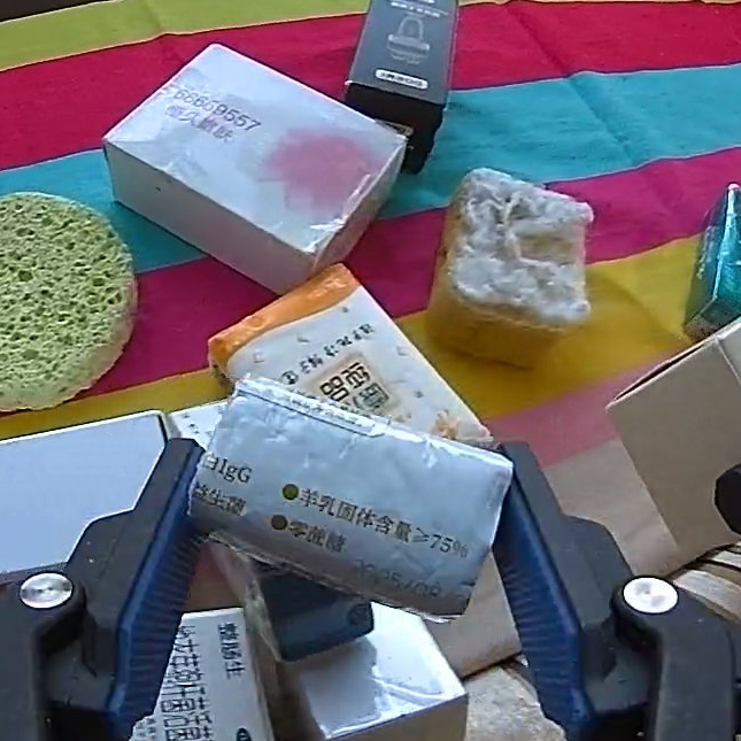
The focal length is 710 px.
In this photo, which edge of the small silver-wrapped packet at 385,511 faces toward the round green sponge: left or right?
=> Left.
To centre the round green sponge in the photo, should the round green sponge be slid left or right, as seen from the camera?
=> Right.
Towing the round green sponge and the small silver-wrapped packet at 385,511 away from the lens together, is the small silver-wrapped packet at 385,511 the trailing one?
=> Yes.
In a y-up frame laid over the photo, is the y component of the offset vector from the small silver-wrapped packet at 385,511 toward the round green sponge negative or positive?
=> Positive.
